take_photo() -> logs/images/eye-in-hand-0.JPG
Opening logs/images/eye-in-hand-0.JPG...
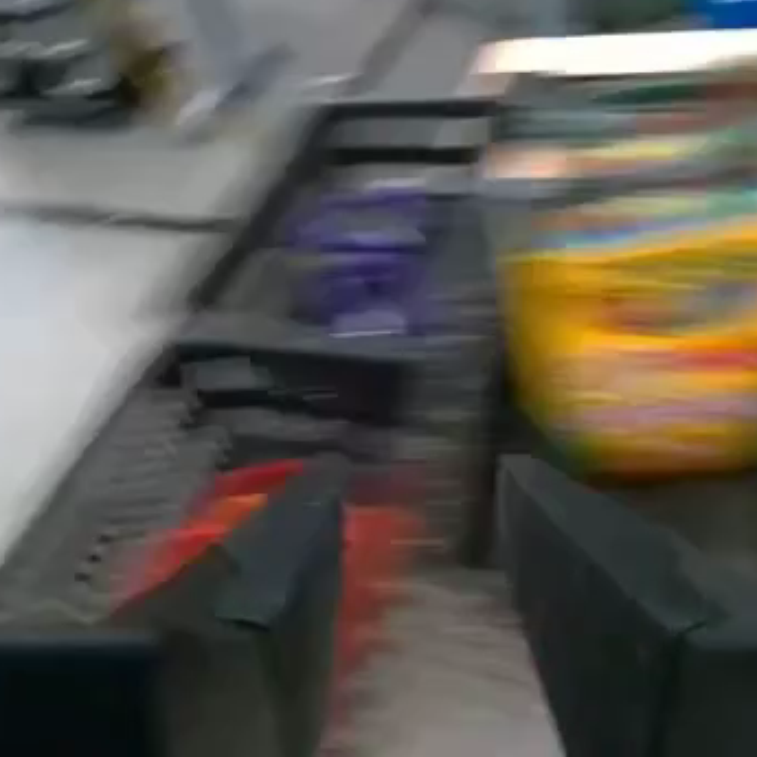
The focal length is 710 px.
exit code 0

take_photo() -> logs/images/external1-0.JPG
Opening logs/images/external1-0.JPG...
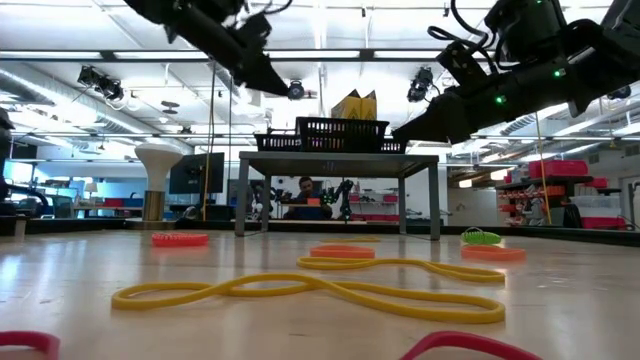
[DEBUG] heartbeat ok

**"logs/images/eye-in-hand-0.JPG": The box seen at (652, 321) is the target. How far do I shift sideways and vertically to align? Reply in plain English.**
I'd say 6.7 centimetres to the right and 0.3 centimetres up.

